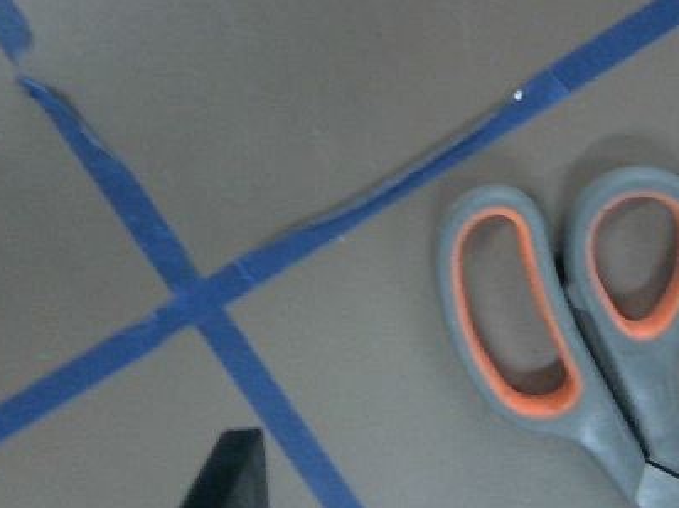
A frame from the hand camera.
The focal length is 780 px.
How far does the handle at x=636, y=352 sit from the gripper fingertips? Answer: I estimate 75 mm.
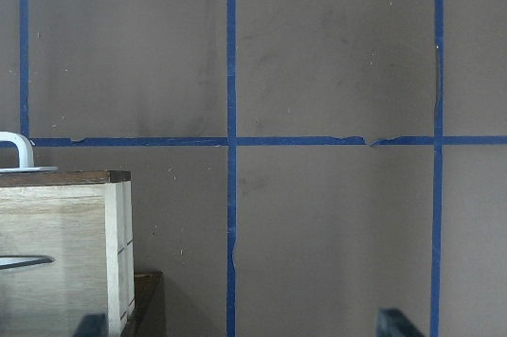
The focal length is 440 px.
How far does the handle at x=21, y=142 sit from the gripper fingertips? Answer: I estimate 322 mm.
